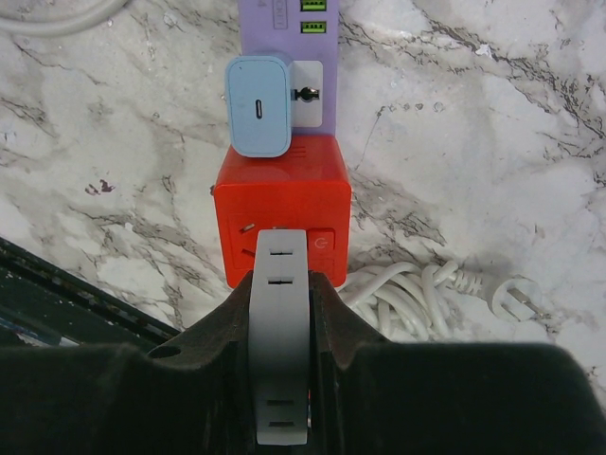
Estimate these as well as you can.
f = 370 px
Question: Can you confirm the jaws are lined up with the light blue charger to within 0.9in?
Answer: No.

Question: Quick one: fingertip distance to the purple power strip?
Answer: About 4.9in.

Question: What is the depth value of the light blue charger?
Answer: About 6.1in.

